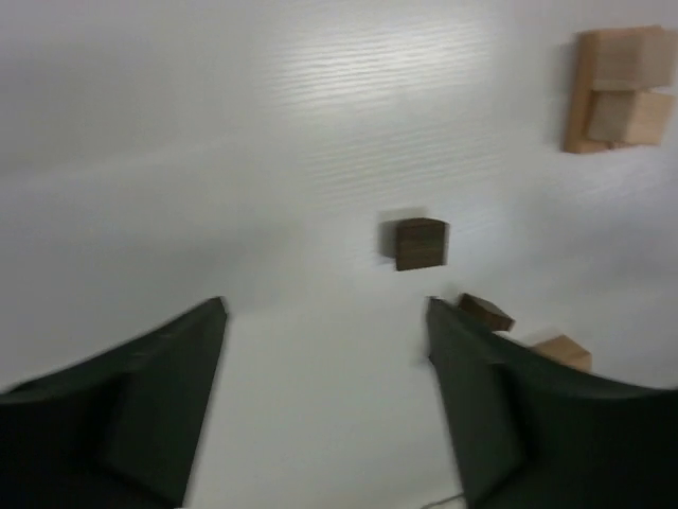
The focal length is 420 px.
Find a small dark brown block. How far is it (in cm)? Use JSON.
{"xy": [422, 235], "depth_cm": 26.3}
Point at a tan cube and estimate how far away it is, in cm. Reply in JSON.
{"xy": [627, 117], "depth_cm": 24.4}
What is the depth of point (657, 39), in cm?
22.7
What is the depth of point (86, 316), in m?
0.24
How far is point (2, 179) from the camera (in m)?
0.21
